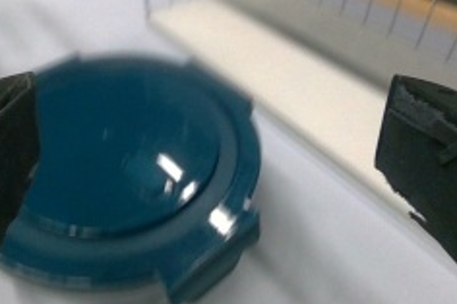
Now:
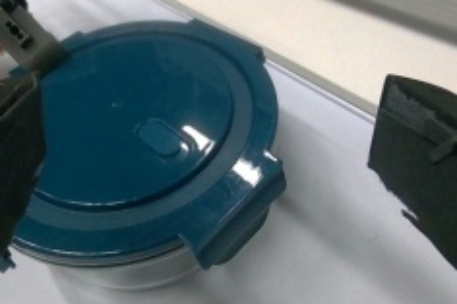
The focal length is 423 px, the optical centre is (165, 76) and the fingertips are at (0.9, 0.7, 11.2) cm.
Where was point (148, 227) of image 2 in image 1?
[123, 259]
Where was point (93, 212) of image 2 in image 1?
[72, 237]
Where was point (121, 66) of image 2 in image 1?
[114, 96]
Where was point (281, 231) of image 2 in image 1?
[249, 280]
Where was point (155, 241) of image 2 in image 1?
[131, 272]
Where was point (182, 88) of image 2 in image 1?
[172, 127]
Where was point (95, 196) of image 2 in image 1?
[76, 221]
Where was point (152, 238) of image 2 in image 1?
[128, 270]
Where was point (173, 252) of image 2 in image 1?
[145, 287]
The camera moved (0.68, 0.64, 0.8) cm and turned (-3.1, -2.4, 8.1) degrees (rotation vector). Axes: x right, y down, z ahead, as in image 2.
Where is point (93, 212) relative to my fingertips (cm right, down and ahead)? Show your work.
Same point in image 1: (72, 237)
Lens distortion: small
With the camera's turn undone = (72, 237) rotated by (3.1, 2.4, -8.1) degrees = (113, 220)
Shift in x = 113 - 93 = 20 px
Pixels from centre = 113 - 165 = -52 px
Depth = (focal length * move right - pixels from centre * move ahead) / shift = (423 * 0.68 - (-52) * 0.8) / 20 = (287.64 - (-41.6)) / 20 = 329.24 / 20 = 16.5 cm
Right of the camera = (x - centre x) * depth / focal length = (93 - 165) * 16.5 / 423 = -2.8 cm
Down from the camera = (y - centre y) * depth / focal length = (212 - 76) * 16.5 / 423 = 5.3 cm
Offset = (right, down, depth) - fingertips = (-2.8, 5.3, 16.5) - (0.9, 0.7, 11.2) = (-3.7, 4.6, 5.3) cm
Between the fingers? no
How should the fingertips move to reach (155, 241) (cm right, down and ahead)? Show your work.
Same point in image 1: (131, 272)
Lens distortion: small
With the camera's turn undone = (131, 272) rotated by (3.1, 2.4, -8.1) degrees = (175, 246)
Shift in x = 175 - 155 = 20 px
Pixels from centre = 175 - 165 = 10 px
Depth = (focal length * move right - pixels from centre * move ahead) / shift = (423 * 0.68 - 10 * 0.8) / 20 = (287.64 - 8) / 20 = 279.64 / 20 = 14.0 cm
Right of the camera = (x - centre x) * depth / focal length = (155 - 165) * 14.0 / 423 = -0.3 cm
Down from the camera = (y - centre y) * depth / focal length = (241 - 76) * 14.0 / 423 = 5.5 cm
Offset = (right, down, depth) - fingertips = (-0.3, 5.5, 14.0) - (0.9, 0.7, 11.2) = (-1.2, 4.8, 2.8) cm
Between the fingers? no
